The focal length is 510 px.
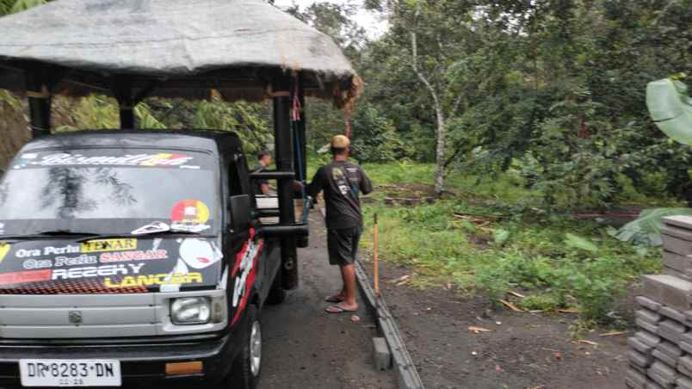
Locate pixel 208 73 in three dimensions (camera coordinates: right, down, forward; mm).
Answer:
(-1415, -1246, 5289)

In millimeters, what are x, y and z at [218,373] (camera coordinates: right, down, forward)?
(-832, 1162, 3340)

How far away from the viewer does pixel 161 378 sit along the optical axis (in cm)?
323

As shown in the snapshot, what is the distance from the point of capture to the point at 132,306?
10.8ft

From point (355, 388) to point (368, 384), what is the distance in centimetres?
14

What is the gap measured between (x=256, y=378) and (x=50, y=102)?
151 inches

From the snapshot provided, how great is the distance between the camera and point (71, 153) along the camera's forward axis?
13.6 feet

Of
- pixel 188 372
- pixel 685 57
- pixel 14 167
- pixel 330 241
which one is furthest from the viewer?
pixel 685 57

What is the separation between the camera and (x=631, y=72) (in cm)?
979

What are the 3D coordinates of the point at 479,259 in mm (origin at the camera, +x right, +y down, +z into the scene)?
(2043, 992, 7836)

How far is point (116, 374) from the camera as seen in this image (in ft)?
10.5

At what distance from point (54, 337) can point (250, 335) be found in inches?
54.0

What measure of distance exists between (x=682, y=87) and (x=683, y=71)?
126 inches

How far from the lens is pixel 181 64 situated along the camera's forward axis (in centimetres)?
469

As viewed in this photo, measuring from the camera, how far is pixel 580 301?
5516 millimetres

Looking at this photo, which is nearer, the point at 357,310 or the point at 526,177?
the point at 357,310

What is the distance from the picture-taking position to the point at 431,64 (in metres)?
13.8

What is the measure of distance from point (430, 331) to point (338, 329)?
1.02 metres

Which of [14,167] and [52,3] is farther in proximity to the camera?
[52,3]

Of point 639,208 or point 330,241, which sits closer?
point 330,241

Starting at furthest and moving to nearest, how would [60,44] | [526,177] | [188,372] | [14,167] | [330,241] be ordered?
[526,177]
[330,241]
[60,44]
[14,167]
[188,372]

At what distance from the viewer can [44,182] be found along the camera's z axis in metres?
3.97

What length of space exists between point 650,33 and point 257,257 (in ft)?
28.4
